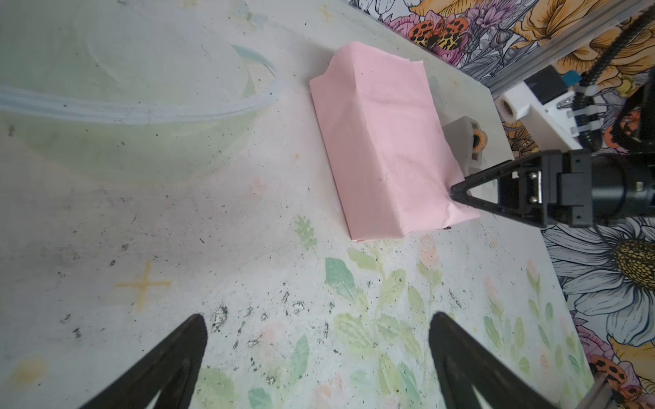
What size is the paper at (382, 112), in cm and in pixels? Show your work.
True size: about 20.8 cm
Edges: (362, 43), (417, 231)
Apparent size = sqrt((417 - 362)^2 + (231 - 43)^2) = 196 px
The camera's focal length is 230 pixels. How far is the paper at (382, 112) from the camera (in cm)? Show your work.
Distance = focal length * true size / apparent size = 230 * 20.8 / 196 = 24.4 cm
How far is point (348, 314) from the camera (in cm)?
24.3
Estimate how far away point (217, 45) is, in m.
0.259
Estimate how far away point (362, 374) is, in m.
0.232
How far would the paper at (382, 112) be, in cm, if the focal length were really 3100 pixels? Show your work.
Distance = focal length * true size / apparent size = 3100 * 20.8 / 196 = 329.0 cm
